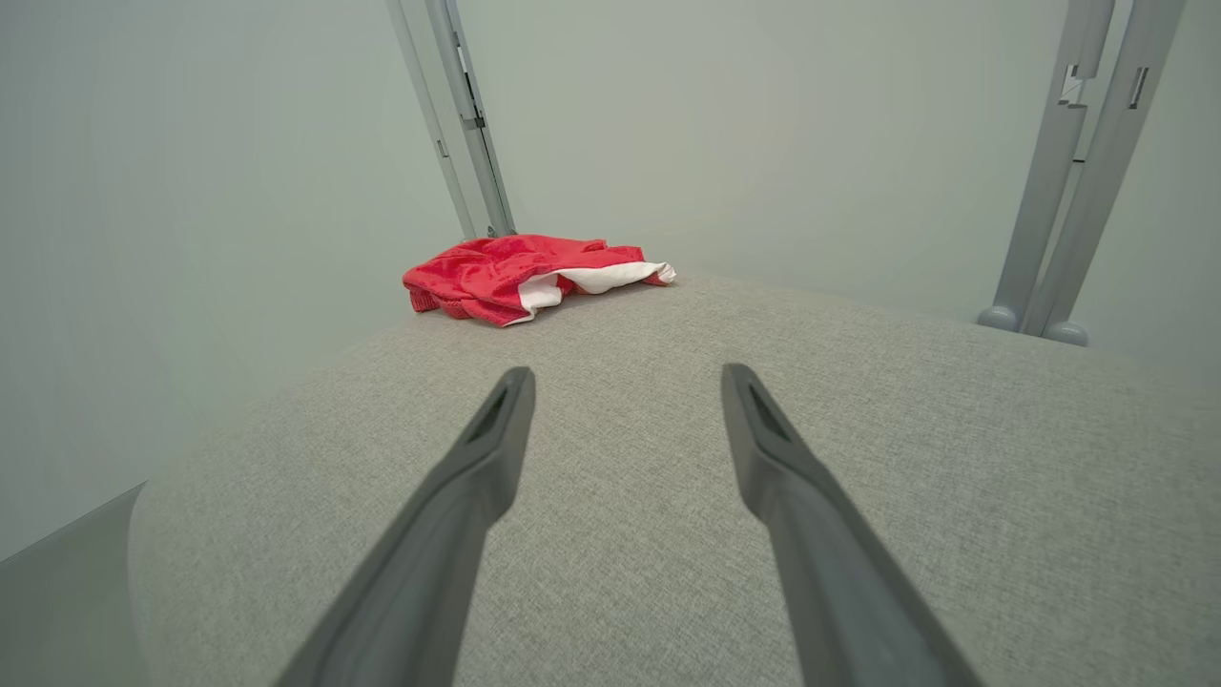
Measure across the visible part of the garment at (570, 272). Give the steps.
Real size ≈ 27.3 cm
Edges: (410, 291), (665, 262)
Size in pixels = √((665 − 410)² + (291 − 262)²) = 257 px
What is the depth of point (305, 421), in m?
0.369
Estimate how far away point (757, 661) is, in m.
0.170
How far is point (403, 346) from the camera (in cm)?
44.4
